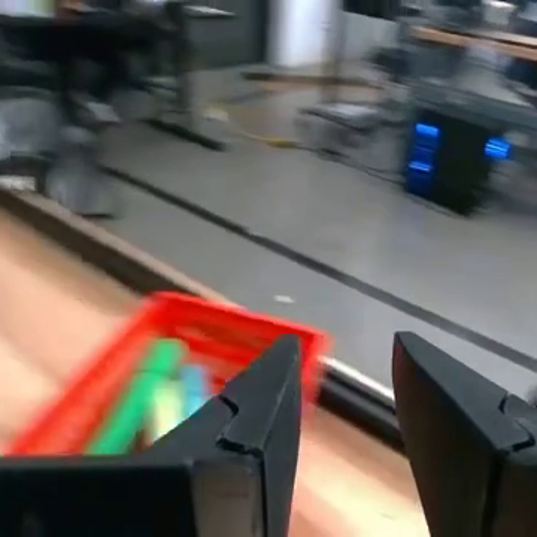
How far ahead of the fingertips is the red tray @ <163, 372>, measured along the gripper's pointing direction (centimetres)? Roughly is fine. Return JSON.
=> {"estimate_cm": 15}
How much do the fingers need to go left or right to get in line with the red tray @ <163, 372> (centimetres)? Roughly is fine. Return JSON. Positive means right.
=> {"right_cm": -10}
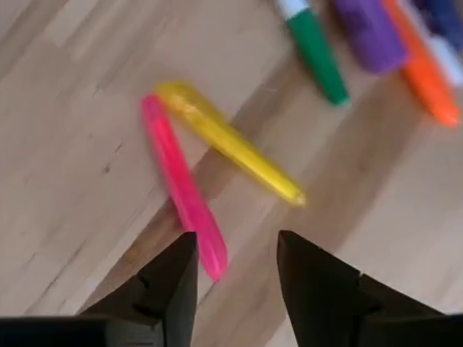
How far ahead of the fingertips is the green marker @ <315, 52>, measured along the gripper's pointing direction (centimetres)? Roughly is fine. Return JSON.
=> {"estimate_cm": 7}
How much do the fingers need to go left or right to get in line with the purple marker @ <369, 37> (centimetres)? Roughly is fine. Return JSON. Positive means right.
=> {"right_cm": 6}
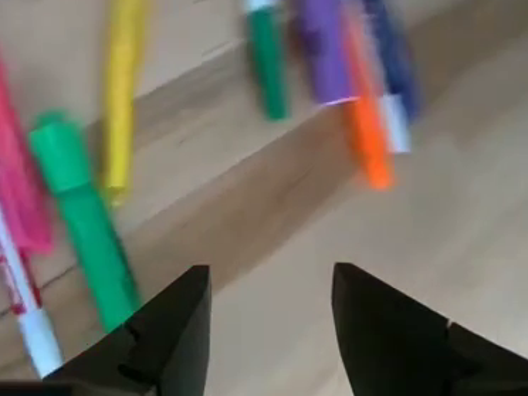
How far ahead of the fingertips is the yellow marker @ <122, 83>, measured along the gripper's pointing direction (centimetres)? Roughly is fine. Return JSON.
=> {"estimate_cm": 9}
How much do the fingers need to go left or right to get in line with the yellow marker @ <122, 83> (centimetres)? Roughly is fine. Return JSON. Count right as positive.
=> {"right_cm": -5}
